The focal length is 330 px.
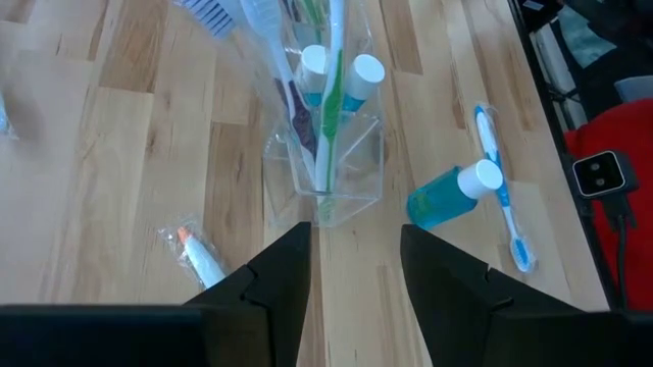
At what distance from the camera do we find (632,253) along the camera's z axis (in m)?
0.418

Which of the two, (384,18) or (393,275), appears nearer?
(393,275)

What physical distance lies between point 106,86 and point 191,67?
65 millimetres

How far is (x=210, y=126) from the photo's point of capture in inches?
10.54

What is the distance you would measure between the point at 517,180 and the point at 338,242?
22.9 cm

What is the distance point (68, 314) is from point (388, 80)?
35.5cm

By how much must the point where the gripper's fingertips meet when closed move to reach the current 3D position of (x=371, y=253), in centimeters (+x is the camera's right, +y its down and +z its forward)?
(2.6, 3.7, 16.7)

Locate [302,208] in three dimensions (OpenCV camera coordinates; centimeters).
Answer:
(-2.1, 1.8, 27.0)

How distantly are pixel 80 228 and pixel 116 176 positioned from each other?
0.041 m

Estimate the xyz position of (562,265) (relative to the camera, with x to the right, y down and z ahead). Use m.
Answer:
(0.245, 0.083, 0.343)

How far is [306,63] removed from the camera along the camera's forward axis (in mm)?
201

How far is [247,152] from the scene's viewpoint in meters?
0.271

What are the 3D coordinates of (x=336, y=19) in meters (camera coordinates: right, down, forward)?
(0.003, -0.072, 0.142)

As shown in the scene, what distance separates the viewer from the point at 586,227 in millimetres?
373

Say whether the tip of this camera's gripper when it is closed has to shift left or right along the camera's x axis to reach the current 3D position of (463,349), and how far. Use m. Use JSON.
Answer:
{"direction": "right", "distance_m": 0.018}

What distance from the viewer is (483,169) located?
22.8 centimetres

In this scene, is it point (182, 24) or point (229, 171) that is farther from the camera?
point (182, 24)

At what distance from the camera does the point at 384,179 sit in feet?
1.007

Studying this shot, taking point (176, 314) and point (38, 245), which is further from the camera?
point (38, 245)

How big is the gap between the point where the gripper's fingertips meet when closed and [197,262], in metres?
0.160

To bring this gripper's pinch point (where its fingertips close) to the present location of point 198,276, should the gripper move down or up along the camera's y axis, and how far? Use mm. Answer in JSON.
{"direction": "down", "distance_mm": 43}

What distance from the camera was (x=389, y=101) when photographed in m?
0.343

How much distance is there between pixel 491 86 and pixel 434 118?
0.380 feet

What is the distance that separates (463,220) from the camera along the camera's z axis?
0.320 metres

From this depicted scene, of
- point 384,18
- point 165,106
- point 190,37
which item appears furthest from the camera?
point 384,18

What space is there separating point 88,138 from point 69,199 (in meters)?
0.046

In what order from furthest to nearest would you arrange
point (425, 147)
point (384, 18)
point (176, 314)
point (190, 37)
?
point (384, 18)
point (425, 147)
point (190, 37)
point (176, 314)
